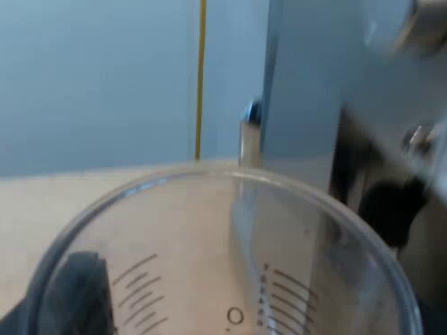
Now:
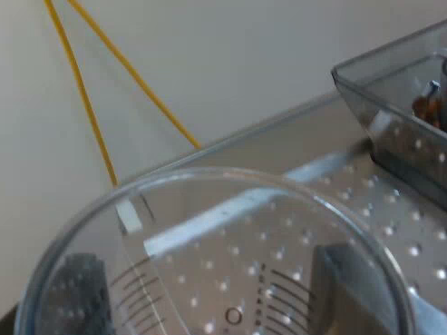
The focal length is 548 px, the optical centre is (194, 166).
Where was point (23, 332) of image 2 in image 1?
on the gripper
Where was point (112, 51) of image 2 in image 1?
out of view
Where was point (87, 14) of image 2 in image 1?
out of view
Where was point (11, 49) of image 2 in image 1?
out of view
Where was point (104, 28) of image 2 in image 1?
out of view
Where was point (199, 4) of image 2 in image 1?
out of view
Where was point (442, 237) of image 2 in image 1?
out of view
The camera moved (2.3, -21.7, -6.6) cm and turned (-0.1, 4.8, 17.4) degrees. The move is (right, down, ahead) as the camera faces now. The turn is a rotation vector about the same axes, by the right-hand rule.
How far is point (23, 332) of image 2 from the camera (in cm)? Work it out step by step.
In image 1: it moves with the camera, so can't triangulate
Estimated depth ≈ 8.3 cm
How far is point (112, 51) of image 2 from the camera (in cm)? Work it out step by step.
In image 1: out of view, so can't triangulate
Estimated depth ≈ 94.8 cm
